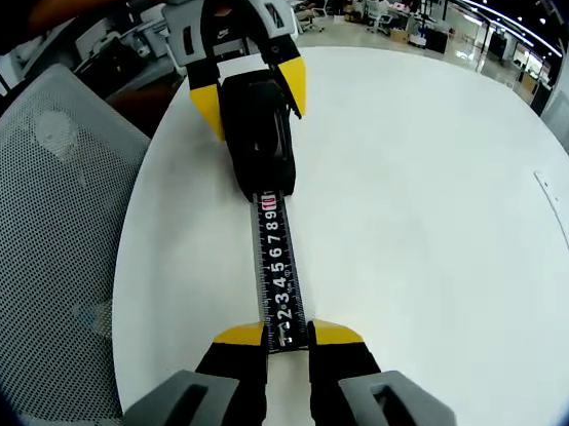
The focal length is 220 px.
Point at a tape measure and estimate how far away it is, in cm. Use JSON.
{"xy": [281, 307], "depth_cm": 12.2}
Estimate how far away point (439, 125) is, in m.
0.21
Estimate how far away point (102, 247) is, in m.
0.17
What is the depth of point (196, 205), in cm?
18.0
